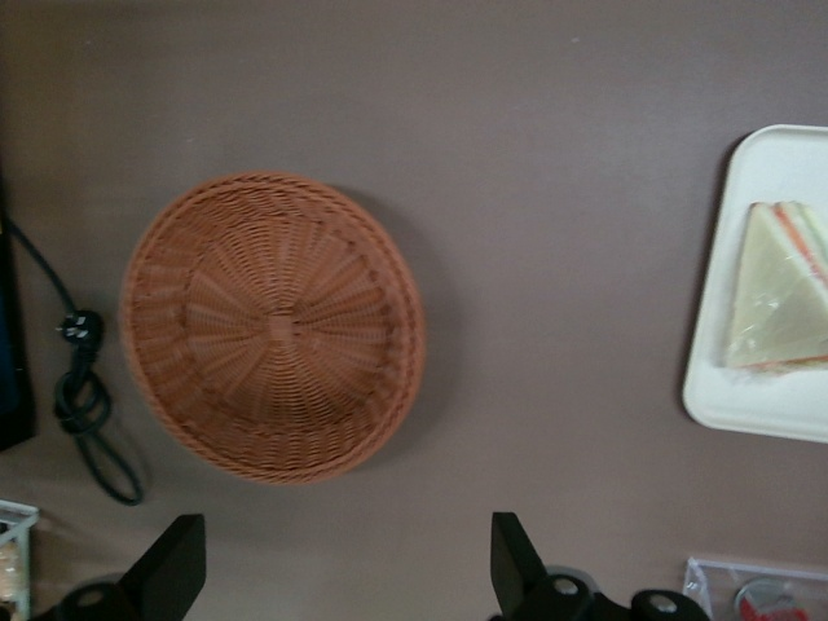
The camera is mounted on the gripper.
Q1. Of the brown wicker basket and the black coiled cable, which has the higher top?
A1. The brown wicker basket.

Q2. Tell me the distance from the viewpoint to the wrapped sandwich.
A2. 43.9 cm.

